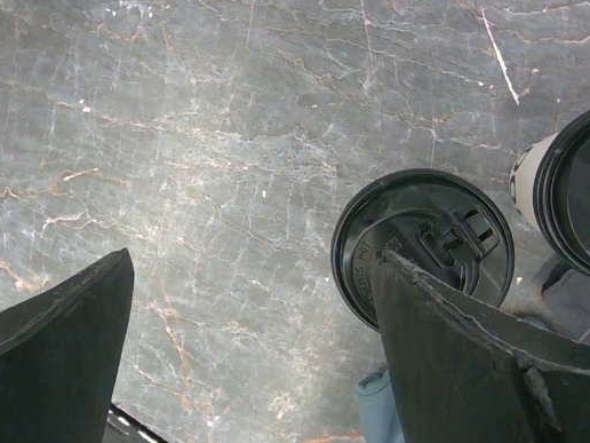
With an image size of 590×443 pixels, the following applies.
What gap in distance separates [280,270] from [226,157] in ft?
0.316

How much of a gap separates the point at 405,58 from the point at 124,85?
0.216 meters

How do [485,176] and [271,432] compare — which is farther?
[271,432]

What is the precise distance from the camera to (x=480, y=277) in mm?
243

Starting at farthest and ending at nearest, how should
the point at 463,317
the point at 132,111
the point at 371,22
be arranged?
the point at 132,111 → the point at 371,22 → the point at 463,317

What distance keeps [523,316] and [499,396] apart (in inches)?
12.39

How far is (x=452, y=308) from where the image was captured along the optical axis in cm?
10.0

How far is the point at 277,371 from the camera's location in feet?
1.288

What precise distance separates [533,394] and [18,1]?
1.507 ft

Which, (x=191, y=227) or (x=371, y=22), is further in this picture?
(x=191, y=227)

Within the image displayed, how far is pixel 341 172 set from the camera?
367 millimetres

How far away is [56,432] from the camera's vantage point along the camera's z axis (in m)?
0.091

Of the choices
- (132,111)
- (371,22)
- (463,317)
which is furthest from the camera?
(132,111)

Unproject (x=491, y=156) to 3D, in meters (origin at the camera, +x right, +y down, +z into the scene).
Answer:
(0.135, -0.045, 0.351)

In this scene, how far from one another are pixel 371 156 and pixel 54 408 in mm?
302

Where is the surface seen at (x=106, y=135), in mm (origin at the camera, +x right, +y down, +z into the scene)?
(-153, -70, 389)

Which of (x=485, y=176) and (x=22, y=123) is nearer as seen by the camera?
(x=485, y=176)

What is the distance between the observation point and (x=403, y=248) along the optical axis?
24.8 centimetres

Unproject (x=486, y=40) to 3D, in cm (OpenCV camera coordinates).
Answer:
(13.0, -12.3, 34.2)

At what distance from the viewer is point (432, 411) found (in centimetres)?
10.2

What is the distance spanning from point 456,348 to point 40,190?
1.316 ft

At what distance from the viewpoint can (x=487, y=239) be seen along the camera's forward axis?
241 mm

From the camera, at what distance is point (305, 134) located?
14.44 inches
